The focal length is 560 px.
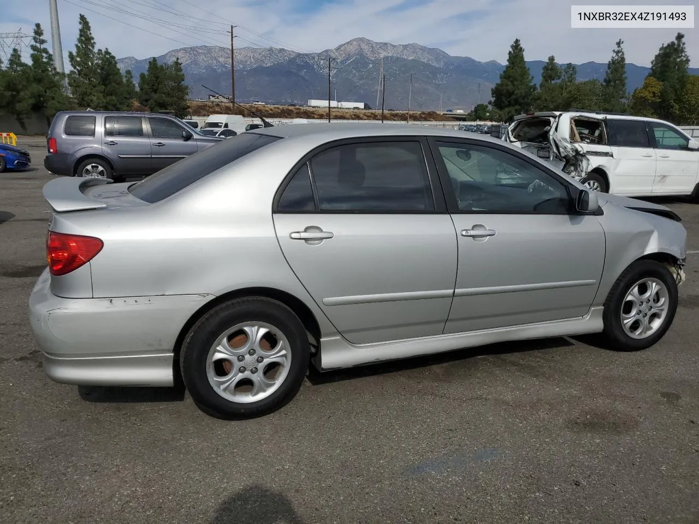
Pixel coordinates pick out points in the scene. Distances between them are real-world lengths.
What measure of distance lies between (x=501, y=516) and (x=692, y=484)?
0.99 metres

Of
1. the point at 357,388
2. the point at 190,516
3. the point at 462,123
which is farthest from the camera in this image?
the point at 462,123

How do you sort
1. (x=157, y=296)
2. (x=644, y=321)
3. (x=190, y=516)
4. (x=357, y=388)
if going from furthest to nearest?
(x=644, y=321)
(x=357, y=388)
(x=157, y=296)
(x=190, y=516)

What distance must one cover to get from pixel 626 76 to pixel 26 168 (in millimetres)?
70428

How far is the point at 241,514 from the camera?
2354 millimetres

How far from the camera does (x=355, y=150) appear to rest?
10.9ft

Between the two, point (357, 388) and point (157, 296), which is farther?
point (357, 388)

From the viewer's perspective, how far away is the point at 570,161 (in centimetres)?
1045

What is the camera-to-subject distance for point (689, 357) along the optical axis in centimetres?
409

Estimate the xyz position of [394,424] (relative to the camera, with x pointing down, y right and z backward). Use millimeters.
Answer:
(901, 249, -3086)

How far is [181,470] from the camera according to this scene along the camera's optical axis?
2.65m

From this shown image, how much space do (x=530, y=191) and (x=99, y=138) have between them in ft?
35.6

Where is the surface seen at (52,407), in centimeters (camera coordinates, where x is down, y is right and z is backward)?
(83, -169, -319)

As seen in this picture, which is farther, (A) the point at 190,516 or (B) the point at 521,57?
(B) the point at 521,57

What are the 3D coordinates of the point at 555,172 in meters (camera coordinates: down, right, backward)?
(-0.61, 1.41, -3.81)

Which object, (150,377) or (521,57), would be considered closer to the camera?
(150,377)

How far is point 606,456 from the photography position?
2828 millimetres

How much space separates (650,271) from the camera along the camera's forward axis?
13.3ft

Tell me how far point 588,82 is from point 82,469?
3220 inches

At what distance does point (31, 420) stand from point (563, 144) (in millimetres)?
9635

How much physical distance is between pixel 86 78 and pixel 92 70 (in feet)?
3.25

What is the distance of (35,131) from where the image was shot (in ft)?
157

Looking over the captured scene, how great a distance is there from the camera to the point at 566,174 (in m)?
3.91
